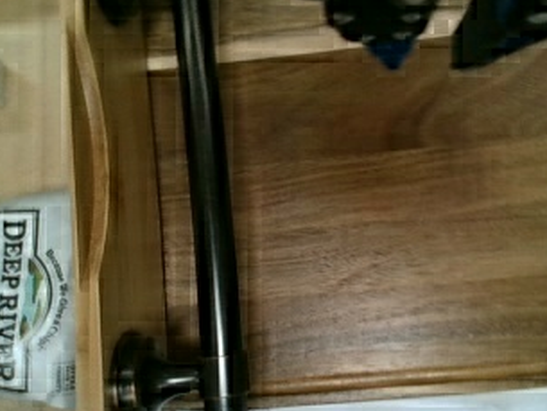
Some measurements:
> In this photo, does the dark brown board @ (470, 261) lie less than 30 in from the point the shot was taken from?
Yes.
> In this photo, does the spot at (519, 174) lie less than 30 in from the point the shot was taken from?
Yes.
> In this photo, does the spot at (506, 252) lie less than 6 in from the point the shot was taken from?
No.
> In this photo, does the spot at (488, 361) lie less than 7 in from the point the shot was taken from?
No.
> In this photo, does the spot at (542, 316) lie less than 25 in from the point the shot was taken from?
Yes.
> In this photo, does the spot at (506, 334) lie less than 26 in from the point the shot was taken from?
Yes.
